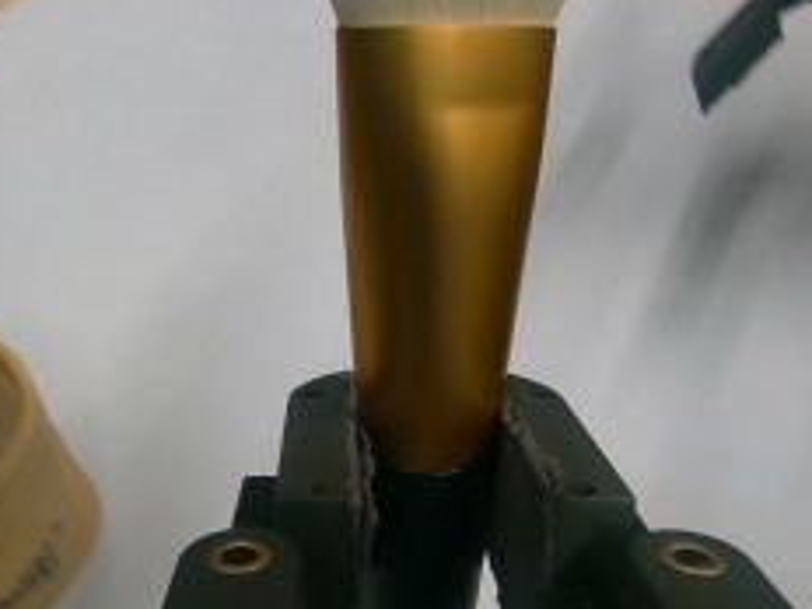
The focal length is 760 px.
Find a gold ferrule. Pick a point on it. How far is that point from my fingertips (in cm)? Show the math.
Where the fingertips would meet: at (418, 439), depth ≈ 11.4 cm
Gold ferrule: at (442, 85), depth ≈ 7.3 cm
Forward = object depth - fingertip depth = 7.3 - 11.4 = -4.1 cm
Right of the fingertips ≈ -0.1 cm
Down from the fingertips ≈ -3.7 cm
Straight-line distance = √(forward² + right² + down²) = √((-4.1)² + (-0.1)² + (-3.7)²) = 5.5 cm
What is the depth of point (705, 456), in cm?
28.6
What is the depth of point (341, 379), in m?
0.113
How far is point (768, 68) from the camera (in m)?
0.416
